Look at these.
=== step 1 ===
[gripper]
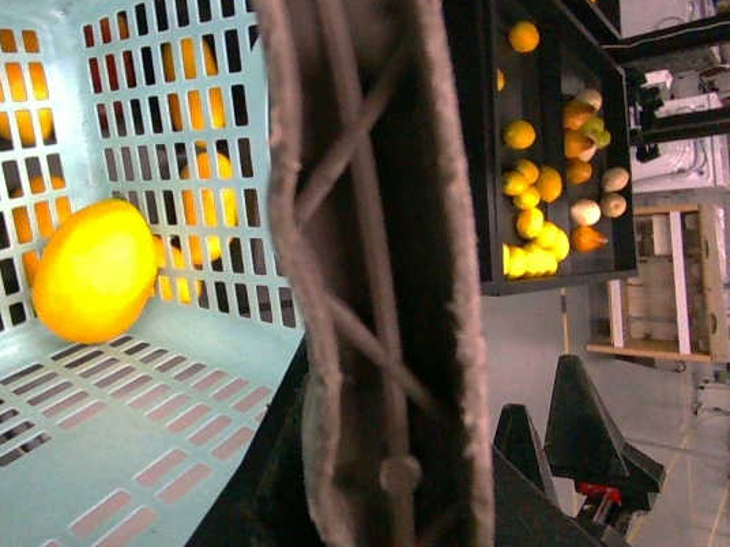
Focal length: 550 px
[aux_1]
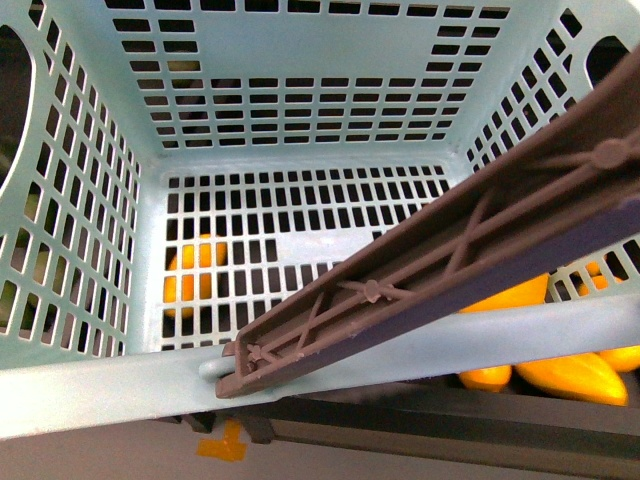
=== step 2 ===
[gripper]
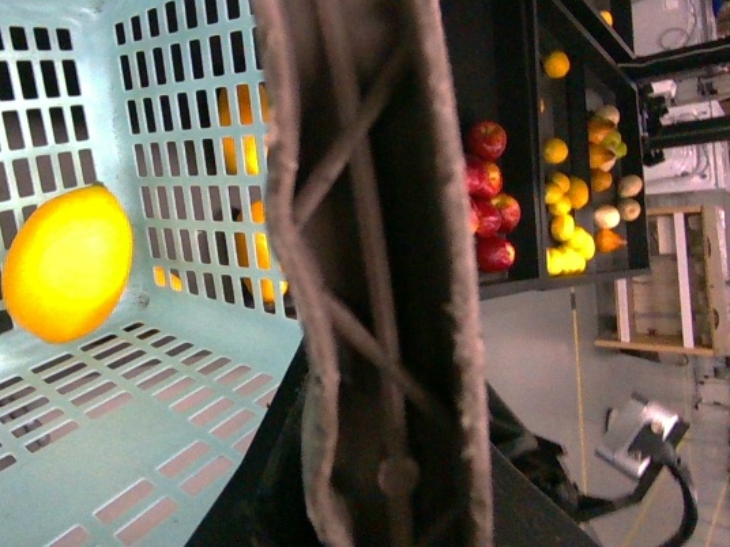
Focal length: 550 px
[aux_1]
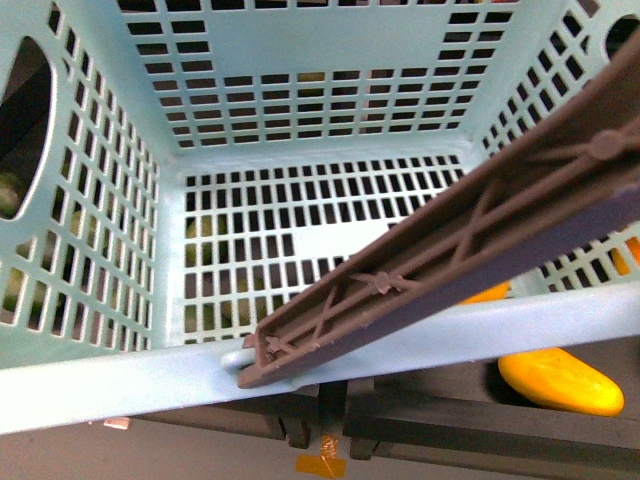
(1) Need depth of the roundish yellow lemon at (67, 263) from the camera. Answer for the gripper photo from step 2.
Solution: Roughly 27.8 centimeters
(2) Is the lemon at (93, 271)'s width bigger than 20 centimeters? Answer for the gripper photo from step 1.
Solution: No
